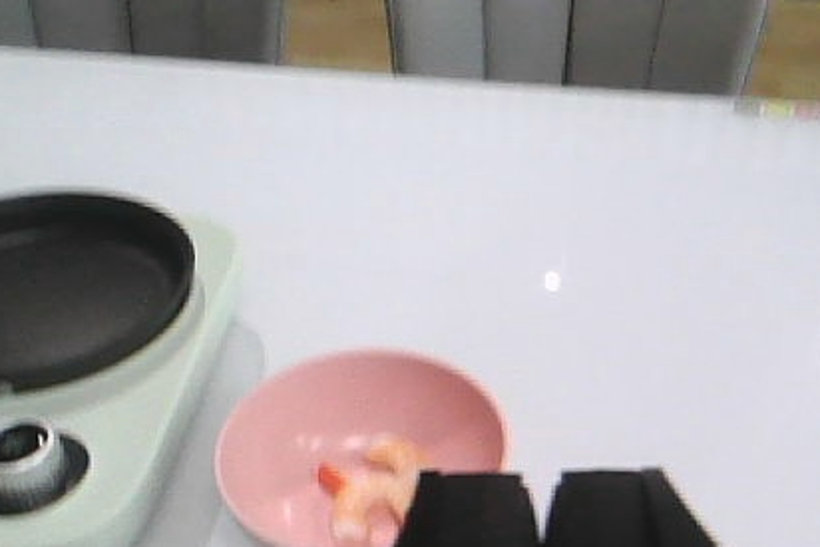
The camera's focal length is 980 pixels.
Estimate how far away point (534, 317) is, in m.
0.64
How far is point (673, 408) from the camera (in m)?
0.58
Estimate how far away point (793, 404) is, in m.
0.59
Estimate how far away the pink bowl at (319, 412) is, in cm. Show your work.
True span: about 12.5 cm
Opposite edges: (245, 527), (456, 370)
Span in pixels = sqrt((456 - 245)^2 + (527 - 370)^2) = 263 px
Distance = focal length * true span / span in pixels = 980 * 12.5 / 263 = 46.6 cm
